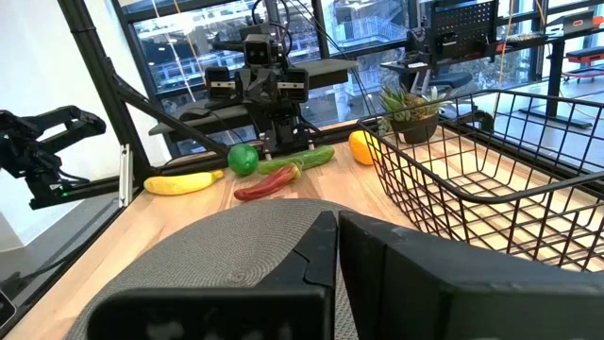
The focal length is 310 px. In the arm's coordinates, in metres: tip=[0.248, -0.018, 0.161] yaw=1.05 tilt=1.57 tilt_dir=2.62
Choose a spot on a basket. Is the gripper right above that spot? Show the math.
Basket: at (495, 187)
Spot straight below the gripper: below the picture
Error right in the picture ≈ 0.235 m
Error up in the picture ≈ 0.306 m
Picture right, in the arm's axes = (cos(yaw), sin(yaw)) = (cos(1.05), sin(1.05)) = (0.498, 0.867)
Picture up, in the arm's axes = (-sin(yaw), cos(yaw)) = (-0.867, 0.498)
Move = error right × picture right + error up × picture up = 0.235 × (0.498, 0.867) + 0.306 × (-0.867, 0.498) = (-0.148, 0.356) m
Target = tip + move = (0.248, -0.018) + (-0.148, 0.356) = (0.100, 0.338) m
Distance to move = √((-0.148)² + 0.356²) = 0.386 m
Lined up (within 0.02 m)? 0.386 ≥ 0.02, so no
